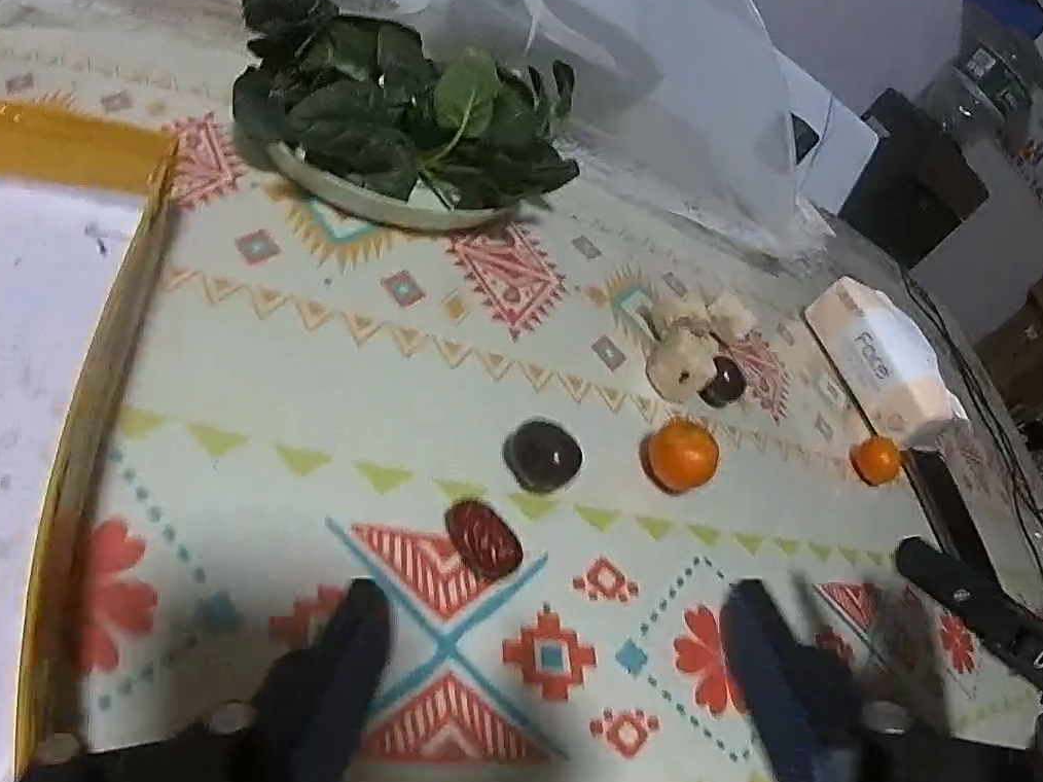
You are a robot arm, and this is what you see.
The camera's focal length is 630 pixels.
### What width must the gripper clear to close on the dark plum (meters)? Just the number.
0.027

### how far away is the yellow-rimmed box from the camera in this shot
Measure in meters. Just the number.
0.145

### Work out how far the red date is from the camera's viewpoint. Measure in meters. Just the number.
0.208

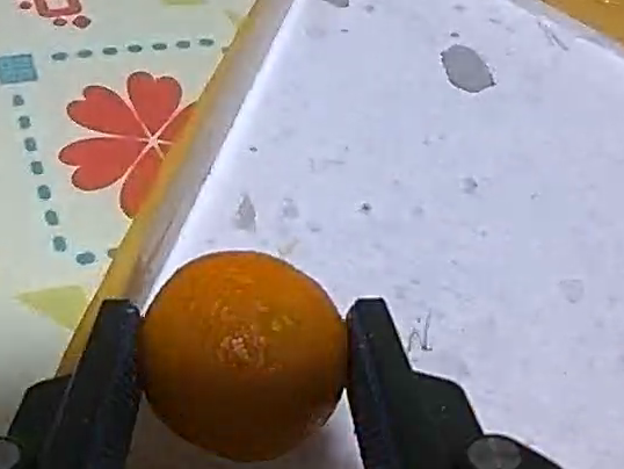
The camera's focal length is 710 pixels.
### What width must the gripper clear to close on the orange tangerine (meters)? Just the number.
0.034

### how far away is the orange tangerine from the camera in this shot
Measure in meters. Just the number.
0.103

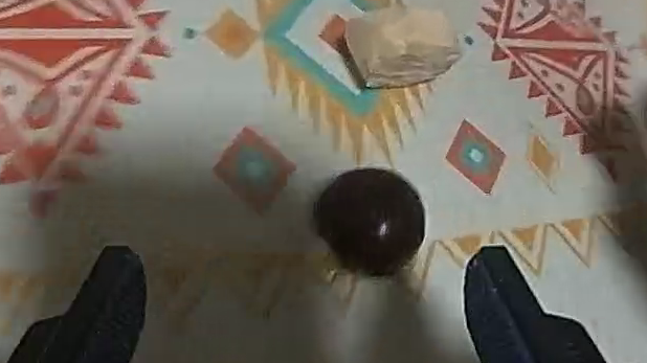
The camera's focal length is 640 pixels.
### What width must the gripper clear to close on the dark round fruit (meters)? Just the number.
0.030

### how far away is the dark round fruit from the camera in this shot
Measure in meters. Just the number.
0.153

